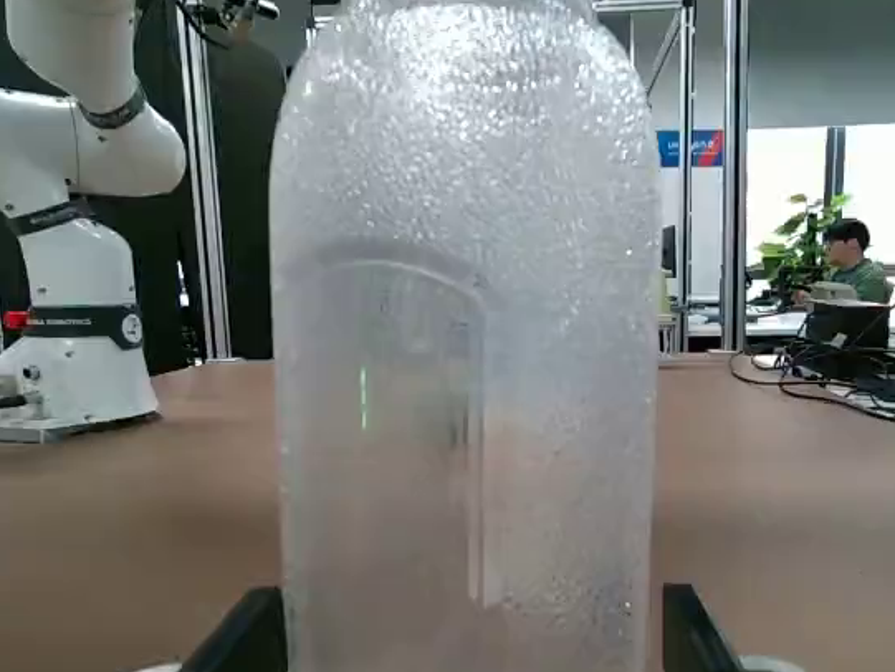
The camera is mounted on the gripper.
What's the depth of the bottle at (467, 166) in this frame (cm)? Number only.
11
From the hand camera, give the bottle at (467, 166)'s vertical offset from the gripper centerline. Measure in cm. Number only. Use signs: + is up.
9
